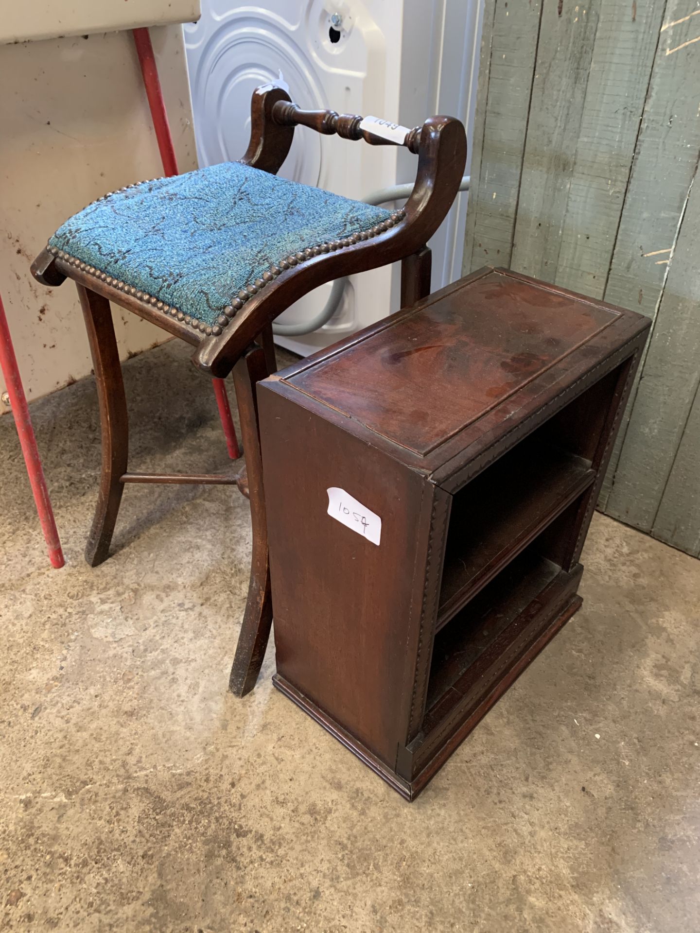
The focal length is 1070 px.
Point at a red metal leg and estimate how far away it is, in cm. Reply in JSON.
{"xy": [173, 169], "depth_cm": 138.5}
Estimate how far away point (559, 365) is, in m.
1.009
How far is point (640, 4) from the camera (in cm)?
110.4
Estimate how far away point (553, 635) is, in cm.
128.0
